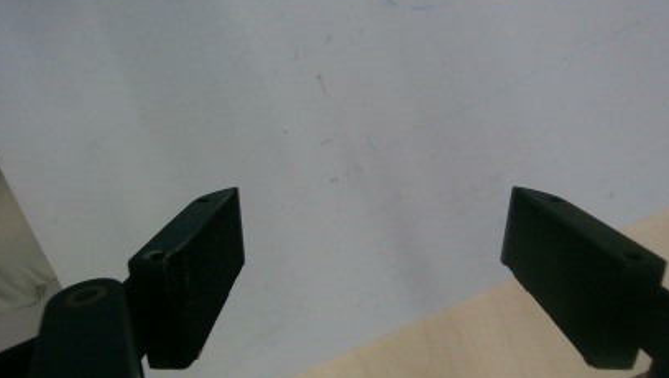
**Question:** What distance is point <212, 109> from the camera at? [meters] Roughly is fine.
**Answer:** Around 0.25 meters.

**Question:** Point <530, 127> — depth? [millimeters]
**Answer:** Roughly 245 millimeters.

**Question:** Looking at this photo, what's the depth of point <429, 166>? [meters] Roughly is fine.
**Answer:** 0.25 meters from the camera.

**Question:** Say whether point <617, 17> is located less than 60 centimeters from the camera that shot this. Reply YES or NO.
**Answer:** YES

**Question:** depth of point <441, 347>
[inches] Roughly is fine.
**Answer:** Roughly 11 inches.

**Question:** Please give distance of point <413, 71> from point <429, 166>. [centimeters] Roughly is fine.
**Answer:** Roughly 7 centimeters.

